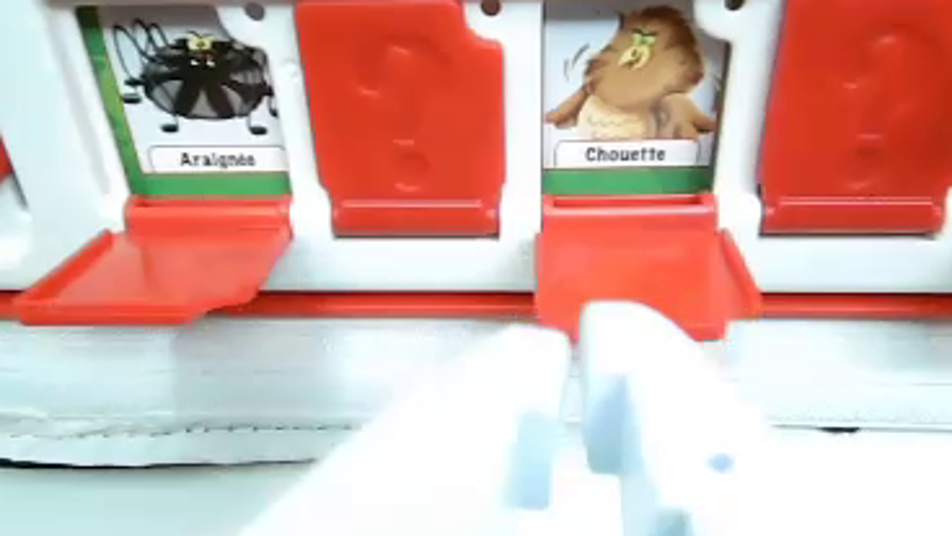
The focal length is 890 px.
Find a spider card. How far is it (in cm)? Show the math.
Position in the image: (184, 89)
Opposite edges: (106, 116), (271, 83)
Apparent size = sqrt((271 - 106)**2 + (116 - 83)**2) = 168 px
Physical size ~ 2.7 cm
Depth = focal length * physical size / apparent size = 890 * 2.7 / 168 = 14.3 cm
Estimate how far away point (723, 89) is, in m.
0.128
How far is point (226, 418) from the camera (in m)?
0.155
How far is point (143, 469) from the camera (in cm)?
16.6
